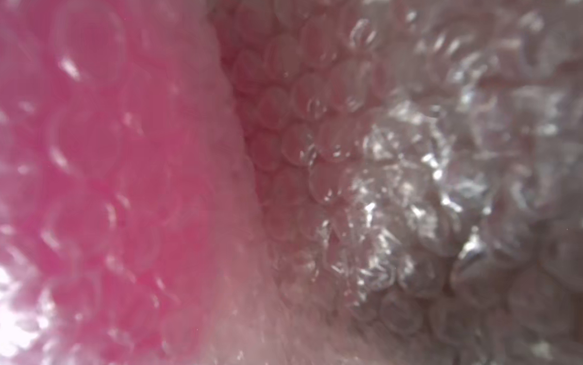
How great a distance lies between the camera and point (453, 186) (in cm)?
6.3

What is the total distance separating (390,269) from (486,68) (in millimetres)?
40

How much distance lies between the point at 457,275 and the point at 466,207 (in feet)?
0.05

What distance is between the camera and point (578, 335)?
0.06m

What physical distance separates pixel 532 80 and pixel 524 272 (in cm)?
3.0

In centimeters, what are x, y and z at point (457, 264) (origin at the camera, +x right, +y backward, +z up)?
(3.2, -6.9, -1.5)

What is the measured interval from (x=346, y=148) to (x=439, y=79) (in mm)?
20

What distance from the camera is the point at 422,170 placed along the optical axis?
65 millimetres

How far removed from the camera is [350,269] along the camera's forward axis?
0.272 ft

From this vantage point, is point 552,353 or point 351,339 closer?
point 552,353

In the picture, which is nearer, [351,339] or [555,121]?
[555,121]

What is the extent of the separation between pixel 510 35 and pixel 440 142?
0.02 metres

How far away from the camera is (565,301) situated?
0.200ft

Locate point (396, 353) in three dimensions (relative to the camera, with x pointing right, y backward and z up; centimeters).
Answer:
(2.6, -8.6, -4.1)

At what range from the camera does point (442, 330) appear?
77 millimetres

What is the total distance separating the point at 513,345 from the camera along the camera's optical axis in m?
0.07

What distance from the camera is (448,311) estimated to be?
75mm

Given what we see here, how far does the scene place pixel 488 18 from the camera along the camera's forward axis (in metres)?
0.06

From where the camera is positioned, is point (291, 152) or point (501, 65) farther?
point (291, 152)

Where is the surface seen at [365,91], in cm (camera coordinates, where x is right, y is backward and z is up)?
(1.3, -6.5, 1.5)

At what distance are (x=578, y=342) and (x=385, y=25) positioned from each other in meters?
0.06
